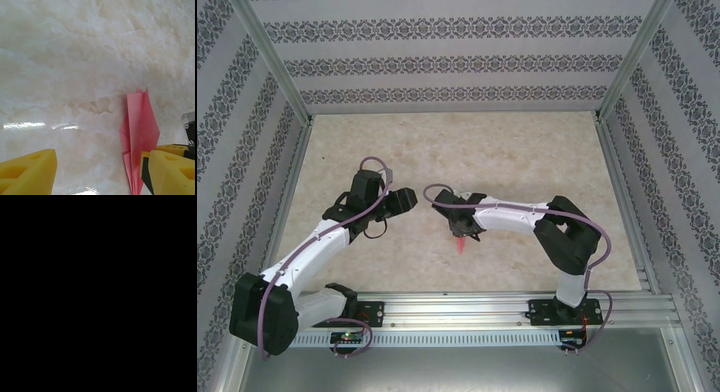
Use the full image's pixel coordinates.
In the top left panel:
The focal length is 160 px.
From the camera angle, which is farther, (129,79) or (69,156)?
(129,79)

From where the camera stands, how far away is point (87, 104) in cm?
24.4

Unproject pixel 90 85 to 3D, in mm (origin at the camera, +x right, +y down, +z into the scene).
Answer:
(-11, -18, 251)

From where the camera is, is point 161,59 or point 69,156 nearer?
point 69,156

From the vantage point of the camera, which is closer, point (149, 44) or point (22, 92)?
point (22, 92)

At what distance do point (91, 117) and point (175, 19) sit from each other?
14.94 inches

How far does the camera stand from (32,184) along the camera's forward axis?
6.4cm

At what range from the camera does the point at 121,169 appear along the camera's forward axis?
26.4 centimetres

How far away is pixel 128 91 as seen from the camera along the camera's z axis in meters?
0.295

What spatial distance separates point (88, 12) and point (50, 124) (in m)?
0.191

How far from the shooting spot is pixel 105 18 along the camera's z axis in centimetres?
28.6

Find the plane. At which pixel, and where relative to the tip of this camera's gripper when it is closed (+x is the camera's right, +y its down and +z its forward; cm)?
(139, 130), offset (7.2, 2.4, 19.3)

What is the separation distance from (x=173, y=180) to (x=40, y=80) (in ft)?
0.621

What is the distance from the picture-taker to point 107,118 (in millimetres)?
261

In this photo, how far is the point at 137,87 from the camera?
311 millimetres

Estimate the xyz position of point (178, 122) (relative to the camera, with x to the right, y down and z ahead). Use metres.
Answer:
(0.194, 0.061, 0.376)

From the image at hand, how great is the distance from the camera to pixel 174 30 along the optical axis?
1.375ft

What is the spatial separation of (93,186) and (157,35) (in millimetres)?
340
